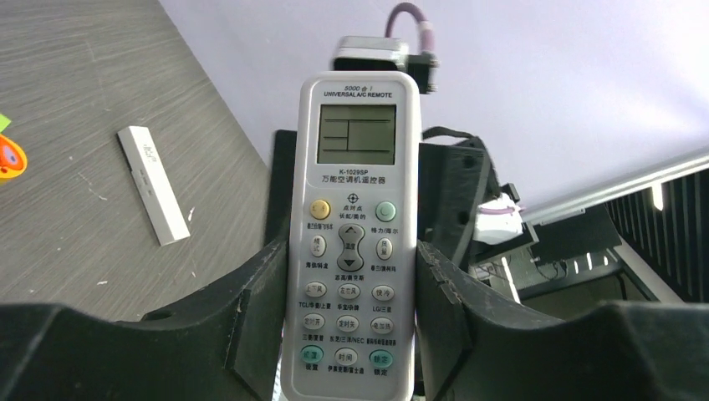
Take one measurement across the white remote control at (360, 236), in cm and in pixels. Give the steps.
Actual span ≈ 4.4 cm
Opposite edges: (290, 234), (416, 238)
Span in the image = √((416 − 290)² + (238 − 234)²) = 126 px
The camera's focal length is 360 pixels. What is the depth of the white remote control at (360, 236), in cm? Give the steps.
Depth = focal length × actual span / span in the image = 360 × 4.4 / 126 = 12.6 cm
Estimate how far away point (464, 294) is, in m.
0.087
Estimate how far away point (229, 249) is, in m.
0.567
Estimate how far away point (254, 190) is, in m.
0.703
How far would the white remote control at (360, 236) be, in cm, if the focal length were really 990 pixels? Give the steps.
Depth = focal length × actual span / span in the image = 990 × 4.4 / 126 = 34.6 cm
